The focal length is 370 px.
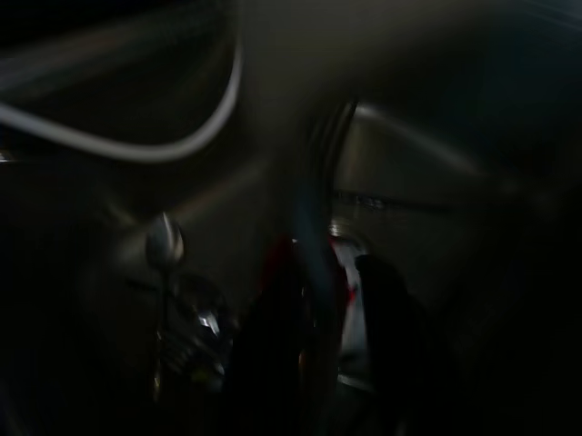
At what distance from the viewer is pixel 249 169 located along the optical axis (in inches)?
17.63

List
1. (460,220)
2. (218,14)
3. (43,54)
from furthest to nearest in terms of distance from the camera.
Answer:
(460,220) → (218,14) → (43,54)

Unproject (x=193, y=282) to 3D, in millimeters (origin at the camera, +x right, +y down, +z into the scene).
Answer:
(-98, 66, 365)

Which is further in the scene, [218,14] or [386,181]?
[386,181]

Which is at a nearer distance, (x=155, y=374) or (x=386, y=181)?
(x=155, y=374)

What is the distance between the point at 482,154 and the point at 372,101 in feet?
0.524

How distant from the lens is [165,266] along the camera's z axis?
0.371 m

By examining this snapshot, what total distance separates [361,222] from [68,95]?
320 mm

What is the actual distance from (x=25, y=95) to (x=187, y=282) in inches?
7.92

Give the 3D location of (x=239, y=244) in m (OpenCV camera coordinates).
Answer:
(-0.058, 0.032, 0.400)

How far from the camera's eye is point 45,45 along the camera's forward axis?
265 millimetres

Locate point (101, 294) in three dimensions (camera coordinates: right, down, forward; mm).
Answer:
(-174, 72, 335)

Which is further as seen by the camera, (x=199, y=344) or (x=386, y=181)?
(x=386, y=181)

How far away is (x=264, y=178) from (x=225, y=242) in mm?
99

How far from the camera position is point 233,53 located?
14.12 inches

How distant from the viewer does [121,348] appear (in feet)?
1.035

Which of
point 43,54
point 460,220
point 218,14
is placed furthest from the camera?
point 460,220

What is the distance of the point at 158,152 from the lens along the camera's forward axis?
0.313 meters

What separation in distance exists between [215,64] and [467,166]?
327 millimetres

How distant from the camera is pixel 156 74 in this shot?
1.056ft

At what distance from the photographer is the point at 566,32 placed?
1.133 ft

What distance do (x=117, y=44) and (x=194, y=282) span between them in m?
0.218

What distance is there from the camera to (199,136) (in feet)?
1.123
